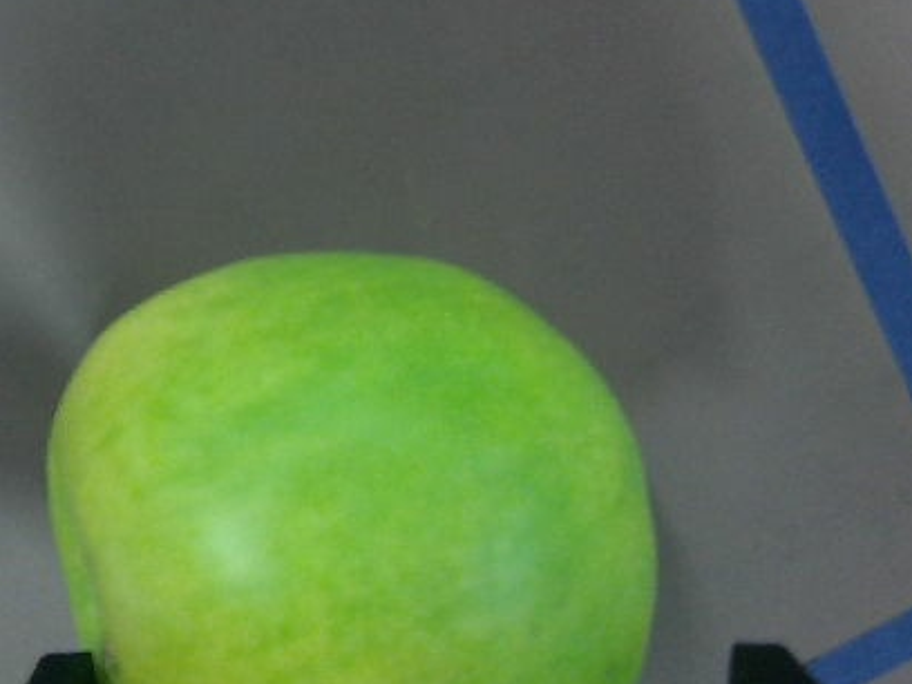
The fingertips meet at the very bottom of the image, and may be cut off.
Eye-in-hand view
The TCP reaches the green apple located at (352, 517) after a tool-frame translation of 9 mm to the left, 40 mm up and 47 mm back.
